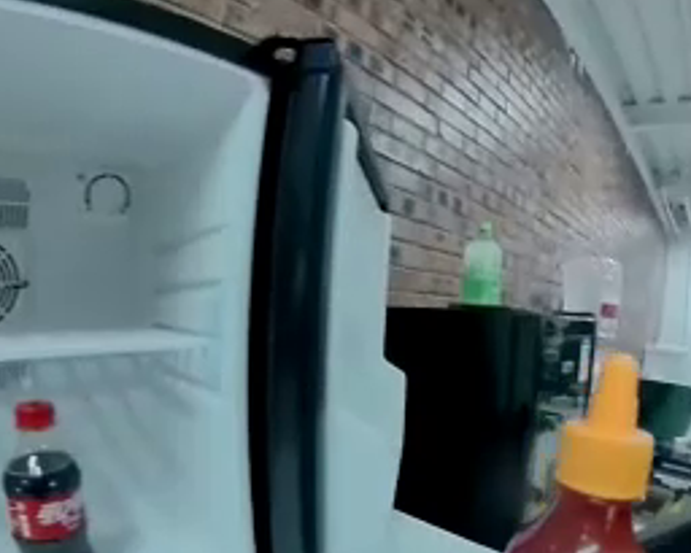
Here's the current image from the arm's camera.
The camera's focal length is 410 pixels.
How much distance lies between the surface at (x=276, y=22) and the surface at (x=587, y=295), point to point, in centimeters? Somewhere around 139.7 cm.
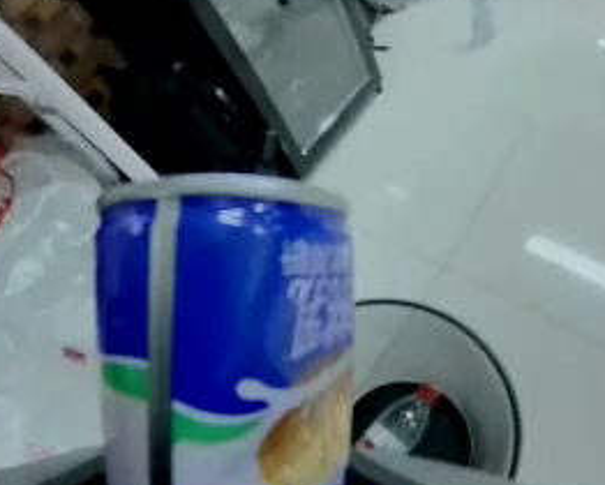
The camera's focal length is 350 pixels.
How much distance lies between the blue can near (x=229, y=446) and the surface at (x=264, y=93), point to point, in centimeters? Somewhere around 70.7 cm.
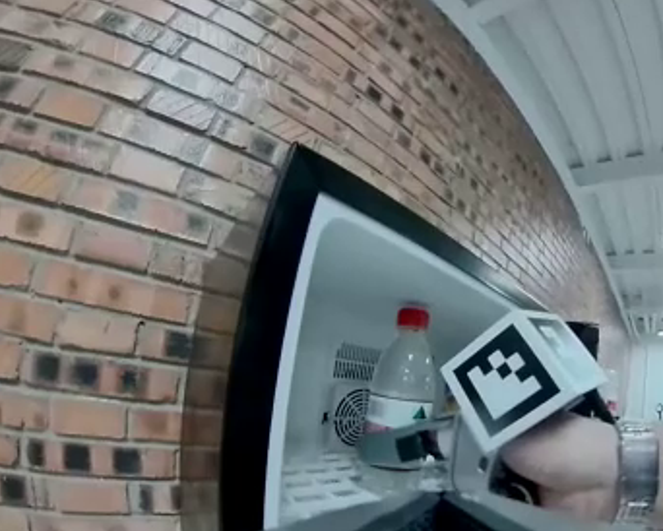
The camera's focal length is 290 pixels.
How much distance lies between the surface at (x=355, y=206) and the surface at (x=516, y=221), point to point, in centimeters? Somewhere around 117.0 cm.
